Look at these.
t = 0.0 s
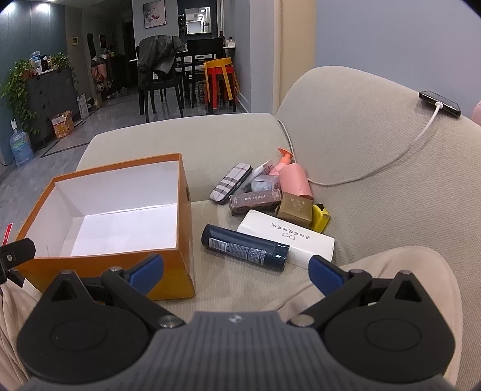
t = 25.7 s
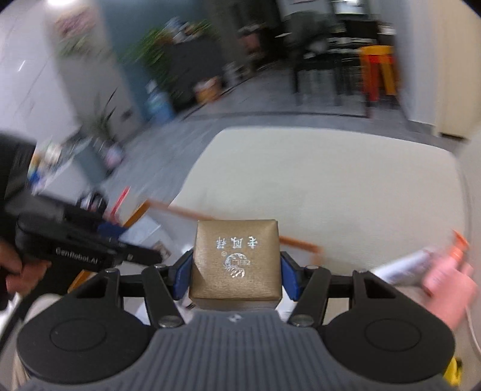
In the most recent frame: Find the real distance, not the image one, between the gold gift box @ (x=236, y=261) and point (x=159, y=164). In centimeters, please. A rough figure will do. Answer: 173
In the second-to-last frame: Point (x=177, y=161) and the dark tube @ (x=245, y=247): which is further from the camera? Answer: point (x=177, y=161)
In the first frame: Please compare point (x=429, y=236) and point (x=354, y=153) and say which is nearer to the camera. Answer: point (x=429, y=236)
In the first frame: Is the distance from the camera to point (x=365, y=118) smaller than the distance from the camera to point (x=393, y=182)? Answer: no
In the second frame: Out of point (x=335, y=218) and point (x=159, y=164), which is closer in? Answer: point (x=335, y=218)
